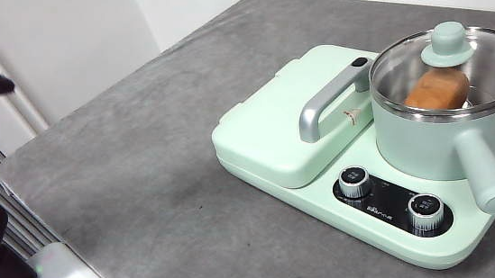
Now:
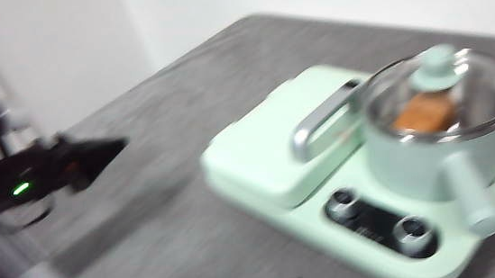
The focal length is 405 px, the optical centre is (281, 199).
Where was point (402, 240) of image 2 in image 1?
[413, 219]
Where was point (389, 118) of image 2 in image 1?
[400, 96]
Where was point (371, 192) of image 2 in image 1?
[380, 172]
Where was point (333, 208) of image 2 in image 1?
[341, 187]
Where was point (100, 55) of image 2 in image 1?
[104, 35]
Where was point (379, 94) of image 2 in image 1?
[388, 72]
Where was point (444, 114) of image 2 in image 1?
[455, 91]
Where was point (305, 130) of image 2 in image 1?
[312, 109]
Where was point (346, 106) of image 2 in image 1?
[354, 85]
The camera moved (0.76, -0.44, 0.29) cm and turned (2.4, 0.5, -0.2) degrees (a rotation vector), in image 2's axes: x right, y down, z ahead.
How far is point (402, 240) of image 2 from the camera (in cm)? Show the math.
Match in image 1: (413, 219)
Lens distortion: small
Without the rotation = (413, 219) rotated by (-2.4, -0.5, 0.2) degrees = (409, 236)
Disparity in x = 409 - 402 = 7 px, too small to triangulate
Depth by eye ≈ 39.7 cm
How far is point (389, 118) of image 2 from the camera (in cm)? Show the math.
Match in image 1: (400, 96)
Lens distortion: small
Without the rotation = (400, 96) rotated by (-2.4, -0.5, 0.2) degrees = (395, 115)
Disparity in x = 395 - 389 = 6 px, too small to triangulate
Depth by eye ≈ 45.5 cm
